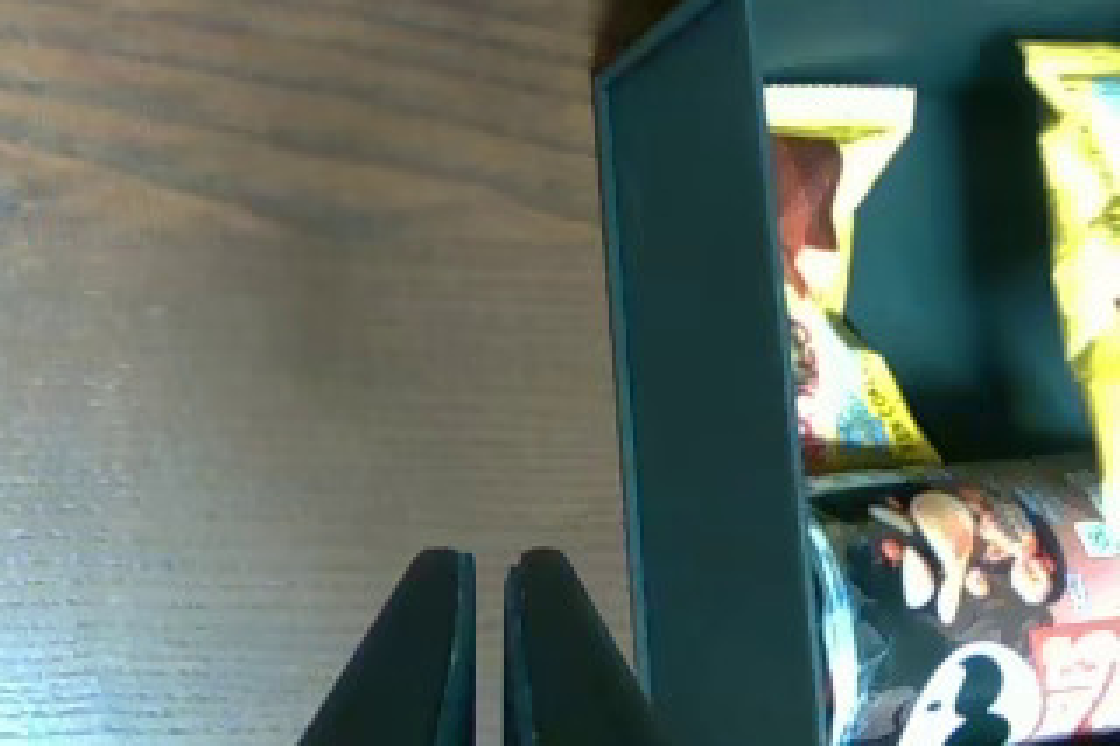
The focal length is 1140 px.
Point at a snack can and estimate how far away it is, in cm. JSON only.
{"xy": [1023, 628], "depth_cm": 23.8}
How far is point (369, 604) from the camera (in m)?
0.274
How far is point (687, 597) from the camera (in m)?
0.266
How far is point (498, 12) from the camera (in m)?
0.314
